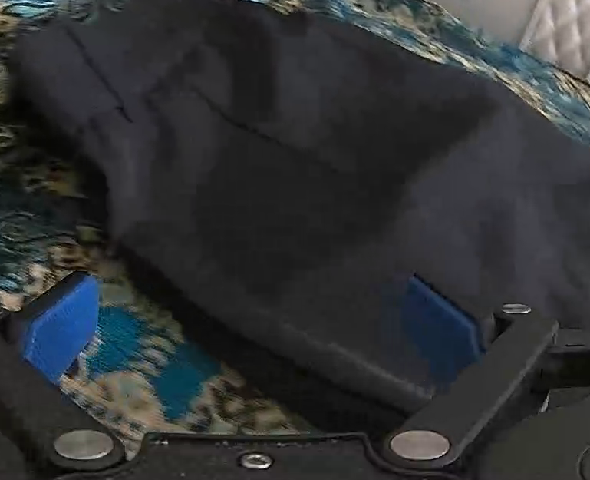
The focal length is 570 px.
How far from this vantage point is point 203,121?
249mm

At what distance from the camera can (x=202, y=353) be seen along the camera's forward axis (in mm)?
198

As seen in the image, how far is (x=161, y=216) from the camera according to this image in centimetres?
21.1

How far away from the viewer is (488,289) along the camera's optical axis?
0.225 meters

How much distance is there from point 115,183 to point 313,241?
78mm

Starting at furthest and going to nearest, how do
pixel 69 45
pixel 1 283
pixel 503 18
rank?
pixel 503 18 → pixel 69 45 → pixel 1 283

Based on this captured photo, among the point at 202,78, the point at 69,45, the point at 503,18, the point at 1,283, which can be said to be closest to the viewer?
the point at 1,283

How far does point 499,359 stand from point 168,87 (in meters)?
0.207

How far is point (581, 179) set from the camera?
11.54 inches

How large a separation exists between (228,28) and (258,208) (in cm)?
10.5

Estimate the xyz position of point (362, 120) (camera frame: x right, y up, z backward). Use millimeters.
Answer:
(32, 55, -262)

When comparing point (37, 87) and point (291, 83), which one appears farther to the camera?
point (291, 83)

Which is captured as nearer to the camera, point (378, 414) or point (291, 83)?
point (378, 414)

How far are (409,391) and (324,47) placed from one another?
0.172 metres

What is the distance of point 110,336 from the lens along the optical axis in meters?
0.190

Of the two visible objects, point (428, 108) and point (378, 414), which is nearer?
point (378, 414)

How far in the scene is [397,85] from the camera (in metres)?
0.273

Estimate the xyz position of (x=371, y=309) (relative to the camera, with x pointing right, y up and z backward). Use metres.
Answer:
(0.028, -0.026, -0.208)

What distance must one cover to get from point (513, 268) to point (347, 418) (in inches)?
4.00

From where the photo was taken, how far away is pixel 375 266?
0.219 metres

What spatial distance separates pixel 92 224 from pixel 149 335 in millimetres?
55

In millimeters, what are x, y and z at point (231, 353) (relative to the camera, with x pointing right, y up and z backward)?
(-21, -40, -195)

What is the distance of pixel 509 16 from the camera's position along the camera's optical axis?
20.14 inches
